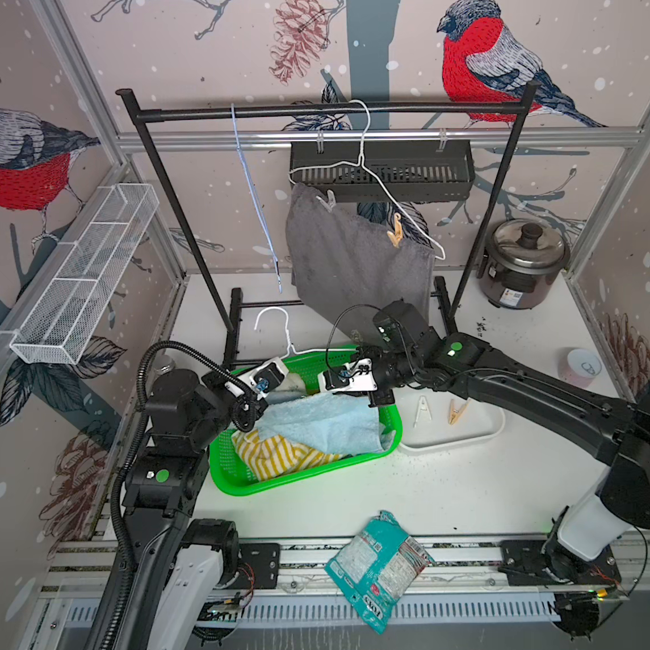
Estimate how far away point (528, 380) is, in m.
0.516
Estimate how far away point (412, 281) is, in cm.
78.8
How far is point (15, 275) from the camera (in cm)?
70.7
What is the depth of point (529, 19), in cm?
80.5
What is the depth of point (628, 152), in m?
0.972
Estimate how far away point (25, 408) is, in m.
0.712
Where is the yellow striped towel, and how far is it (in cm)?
(267, 455), 81.8 cm
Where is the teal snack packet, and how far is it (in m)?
(377, 567), 0.717 m
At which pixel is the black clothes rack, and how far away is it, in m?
(518, 103), 0.666 m
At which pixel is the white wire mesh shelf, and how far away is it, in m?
(57, 323), 0.719 m
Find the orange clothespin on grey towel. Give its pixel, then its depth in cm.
(395, 237), 75.5 cm
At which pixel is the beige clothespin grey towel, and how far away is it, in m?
(331, 203), 0.818 m
